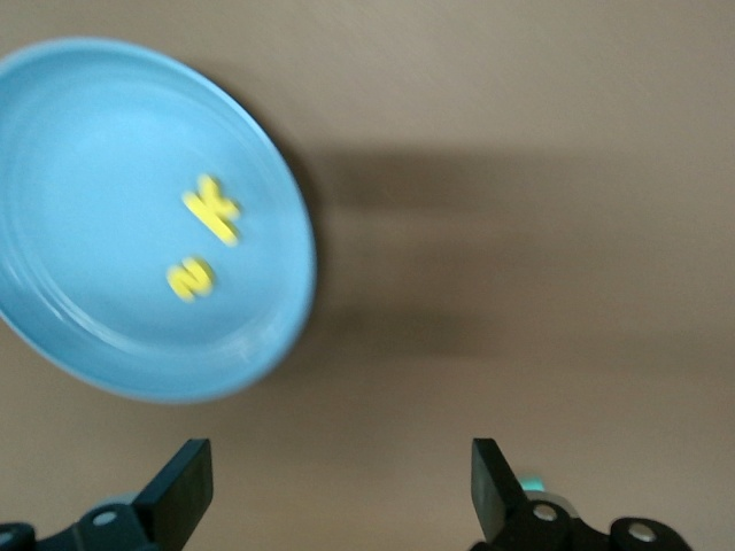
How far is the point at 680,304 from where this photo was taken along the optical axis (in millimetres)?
255

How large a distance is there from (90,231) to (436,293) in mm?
203

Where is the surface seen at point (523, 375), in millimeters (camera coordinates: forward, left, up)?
(279, -96, -60)

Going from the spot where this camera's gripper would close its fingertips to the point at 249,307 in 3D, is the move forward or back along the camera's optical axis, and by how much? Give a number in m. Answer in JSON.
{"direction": "forward", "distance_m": 0.099}

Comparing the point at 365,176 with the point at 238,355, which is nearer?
the point at 365,176

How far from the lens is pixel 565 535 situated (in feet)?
0.32

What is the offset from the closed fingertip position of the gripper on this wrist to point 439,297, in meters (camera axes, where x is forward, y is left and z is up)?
(0.098, -0.050, 0.052)

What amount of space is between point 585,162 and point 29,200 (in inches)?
11.84

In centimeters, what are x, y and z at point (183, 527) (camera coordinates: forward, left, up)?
(12.6, 5.4, -7.1)

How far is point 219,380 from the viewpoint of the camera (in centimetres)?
27.2

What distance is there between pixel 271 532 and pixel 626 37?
39.4 cm

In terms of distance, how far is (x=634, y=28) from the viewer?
0.20 meters

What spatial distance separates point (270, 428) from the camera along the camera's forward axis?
1.008 feet

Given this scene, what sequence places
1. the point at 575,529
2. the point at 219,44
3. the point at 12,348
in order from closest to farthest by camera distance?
the point at 575,529 → the point at 219,44 → the point at 12,348

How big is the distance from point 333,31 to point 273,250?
0.12 metres

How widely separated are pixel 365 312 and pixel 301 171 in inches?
3.55

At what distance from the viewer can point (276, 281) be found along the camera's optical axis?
0.834 feet

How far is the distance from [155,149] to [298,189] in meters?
0.08

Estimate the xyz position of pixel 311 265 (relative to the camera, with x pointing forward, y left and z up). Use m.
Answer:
(0.238, 0.032, 0.008)

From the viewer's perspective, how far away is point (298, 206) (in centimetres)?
22.7

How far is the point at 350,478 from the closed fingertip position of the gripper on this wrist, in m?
0.18

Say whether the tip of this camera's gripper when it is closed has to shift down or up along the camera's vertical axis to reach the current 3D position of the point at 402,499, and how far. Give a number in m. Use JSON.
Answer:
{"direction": "down", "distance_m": 0.099}

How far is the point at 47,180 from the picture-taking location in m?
0.24

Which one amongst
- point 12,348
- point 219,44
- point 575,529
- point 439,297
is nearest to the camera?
point 575,529

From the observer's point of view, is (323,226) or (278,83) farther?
(323,226)

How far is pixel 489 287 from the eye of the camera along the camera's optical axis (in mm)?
258

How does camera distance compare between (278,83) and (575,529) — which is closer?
(575,529)
